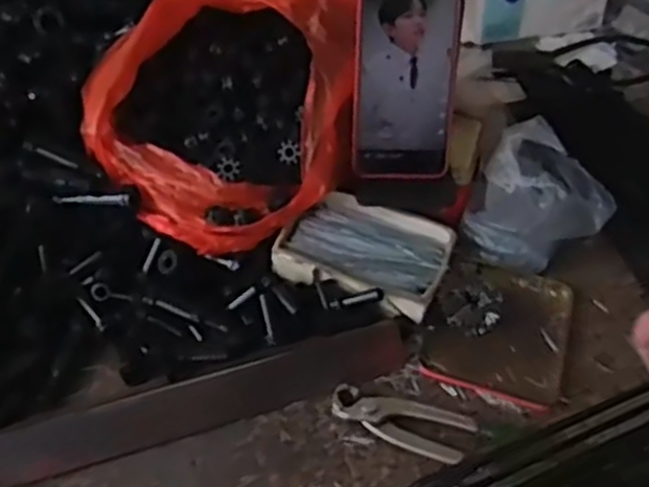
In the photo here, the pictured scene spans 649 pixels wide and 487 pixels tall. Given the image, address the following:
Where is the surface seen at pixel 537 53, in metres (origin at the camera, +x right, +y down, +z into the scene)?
(0.223, -0.199, 0.830)

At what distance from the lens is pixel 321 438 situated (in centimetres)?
53.7

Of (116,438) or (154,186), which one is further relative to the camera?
(154,186)

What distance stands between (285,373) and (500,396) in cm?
15.4

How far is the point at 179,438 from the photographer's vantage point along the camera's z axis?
20.84 inches

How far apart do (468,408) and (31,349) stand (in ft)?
1.019

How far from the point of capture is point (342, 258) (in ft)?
2.030

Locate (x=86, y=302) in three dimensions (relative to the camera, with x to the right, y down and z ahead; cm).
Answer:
(-17.4, 4.3, 56.8)

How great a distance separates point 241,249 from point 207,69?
0.518ft

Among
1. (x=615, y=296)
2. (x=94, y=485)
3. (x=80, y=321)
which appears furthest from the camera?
(x=615, y=296)

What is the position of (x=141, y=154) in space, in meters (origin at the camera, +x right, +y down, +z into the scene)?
(-0.142, -0.069, 0.603)

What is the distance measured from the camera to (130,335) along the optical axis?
0.570 m

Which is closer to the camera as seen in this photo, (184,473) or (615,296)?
(184,473)

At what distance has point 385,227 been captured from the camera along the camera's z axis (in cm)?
64.1

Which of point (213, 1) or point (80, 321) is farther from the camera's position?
point (213, 1)

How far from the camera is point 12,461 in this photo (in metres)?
0.498

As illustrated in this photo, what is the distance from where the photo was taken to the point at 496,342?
597mm

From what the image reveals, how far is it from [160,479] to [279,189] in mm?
226

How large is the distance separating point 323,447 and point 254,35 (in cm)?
36.9

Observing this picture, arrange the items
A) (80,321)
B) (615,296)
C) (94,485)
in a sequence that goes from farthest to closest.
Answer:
(615,296)
(80,321)
(94,485)

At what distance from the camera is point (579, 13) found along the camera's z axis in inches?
32.06

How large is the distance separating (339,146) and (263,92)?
79 millimetres

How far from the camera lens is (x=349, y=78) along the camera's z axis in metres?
0.618
